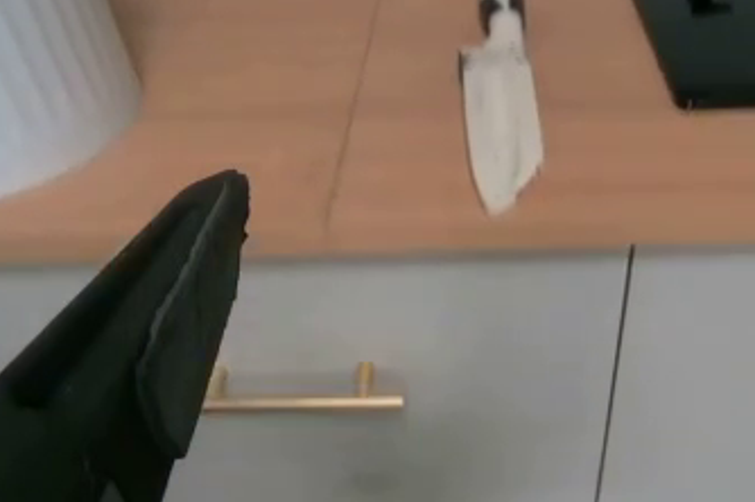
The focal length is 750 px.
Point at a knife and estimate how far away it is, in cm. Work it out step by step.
Location: (493, 71)
Edges: (463, 95), (535, 86)
Size in the image = sqrt((535 - 463)^2 + (95 - 86)^2) = 73 px
True size: about 4.1 cm
Depth = focal length * true size / size in the image = 750 * 4.1 / 73 = 42.1 cm
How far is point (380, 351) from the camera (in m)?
0.481
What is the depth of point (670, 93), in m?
0.445
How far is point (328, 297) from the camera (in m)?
0.442
